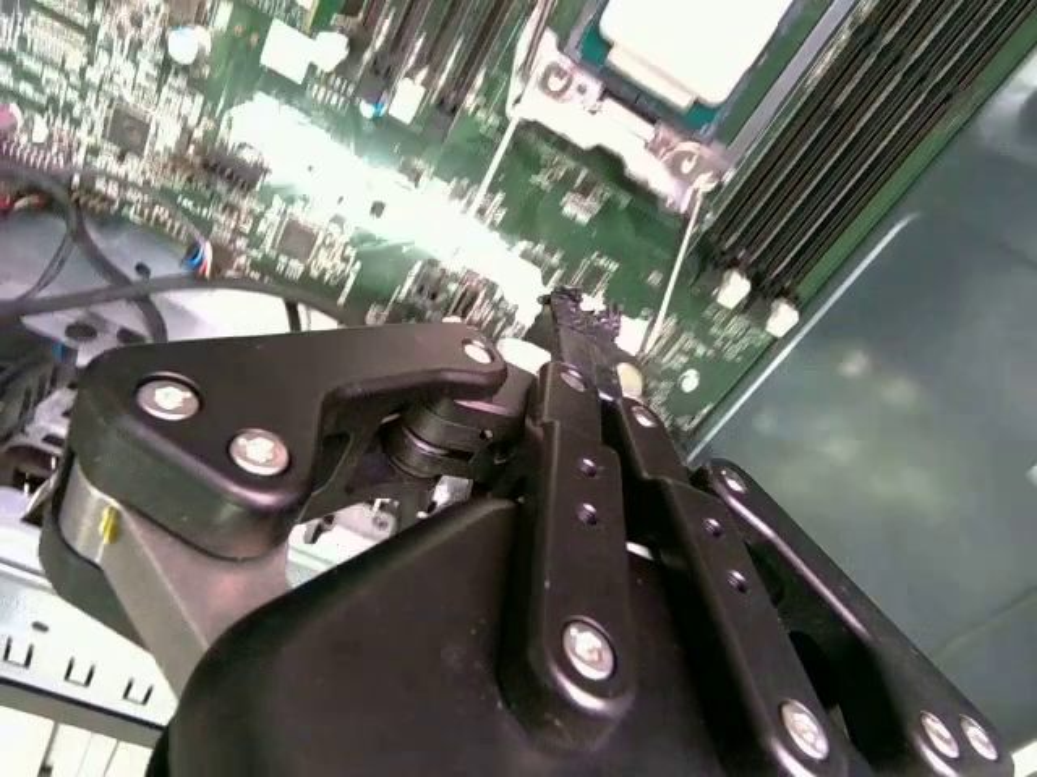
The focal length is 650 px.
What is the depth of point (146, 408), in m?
0.07
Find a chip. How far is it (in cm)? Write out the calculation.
Pixel: (127, 133)
Opposite edges: (123, 151), (133, 112)
Size in the image = √((133 − 123)² + (151 − 112)²) = 40 px
Physical size ≈ 1.3 cm
Depth = focal length × physical size / size in the image = 650 × 1.3 / 40 = 21.1 cm
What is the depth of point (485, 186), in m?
0.20
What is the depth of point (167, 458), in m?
0.06
